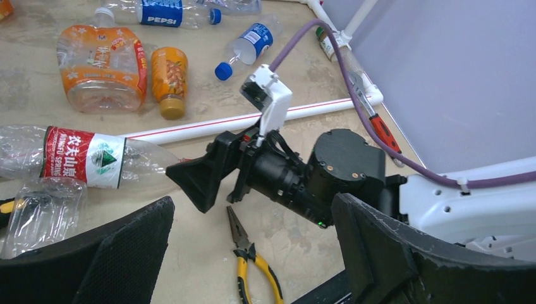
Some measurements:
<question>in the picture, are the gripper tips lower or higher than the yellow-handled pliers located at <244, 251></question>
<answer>higher</answer>
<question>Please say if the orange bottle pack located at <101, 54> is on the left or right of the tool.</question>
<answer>left</answer>
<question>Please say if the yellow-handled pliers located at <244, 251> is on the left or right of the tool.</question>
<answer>left</answer>
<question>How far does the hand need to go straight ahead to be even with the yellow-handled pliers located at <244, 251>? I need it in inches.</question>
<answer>about 3.1 inches</answer>
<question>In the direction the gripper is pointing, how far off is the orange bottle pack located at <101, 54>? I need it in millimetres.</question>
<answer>about 316 millimetres</answer>
